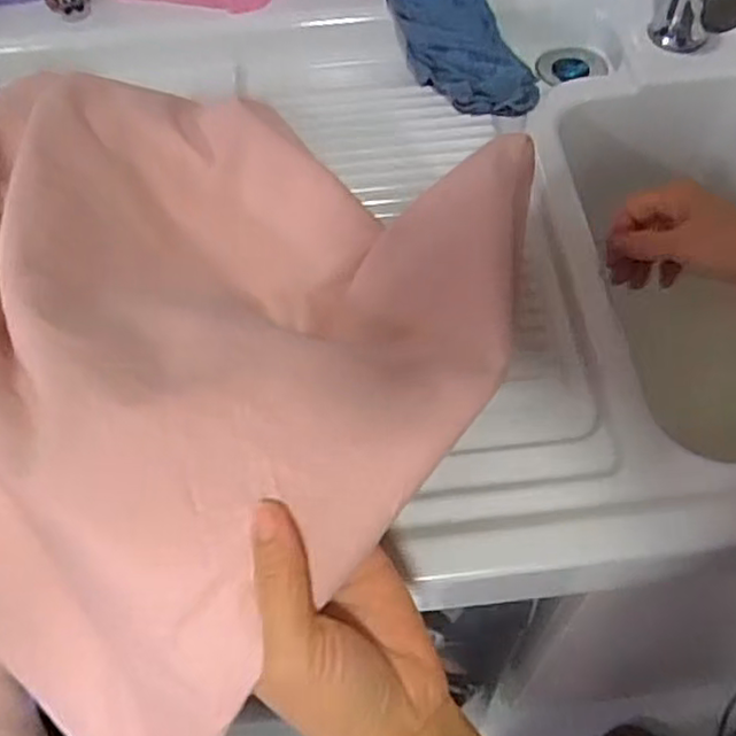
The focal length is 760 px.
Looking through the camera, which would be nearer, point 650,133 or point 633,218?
point 633,218

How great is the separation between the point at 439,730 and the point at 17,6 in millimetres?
695

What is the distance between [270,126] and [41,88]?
152 millimetres

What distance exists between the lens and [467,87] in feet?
2.013

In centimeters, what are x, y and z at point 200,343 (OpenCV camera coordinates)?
(-7.8, -1.3, 36.4)

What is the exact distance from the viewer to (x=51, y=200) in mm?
451

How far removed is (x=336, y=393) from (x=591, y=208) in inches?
17.63

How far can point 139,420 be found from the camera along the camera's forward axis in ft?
1.043

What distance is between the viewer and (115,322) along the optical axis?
15.15 inches

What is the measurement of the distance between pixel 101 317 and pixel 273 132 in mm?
212

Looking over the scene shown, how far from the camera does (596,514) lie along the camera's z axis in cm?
42.8

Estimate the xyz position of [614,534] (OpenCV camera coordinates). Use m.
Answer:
(0.137, 0.090, 0.419)

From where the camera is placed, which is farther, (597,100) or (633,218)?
(597,100)

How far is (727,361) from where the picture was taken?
2.313ft

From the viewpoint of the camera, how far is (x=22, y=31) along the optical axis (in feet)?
2.235

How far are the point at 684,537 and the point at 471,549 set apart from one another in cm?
11.6

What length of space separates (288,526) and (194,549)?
0.038 m

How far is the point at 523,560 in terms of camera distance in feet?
1.371

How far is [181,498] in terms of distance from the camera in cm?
30.9

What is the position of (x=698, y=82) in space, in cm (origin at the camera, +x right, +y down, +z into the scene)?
(28.3, -24.5, 62.1)
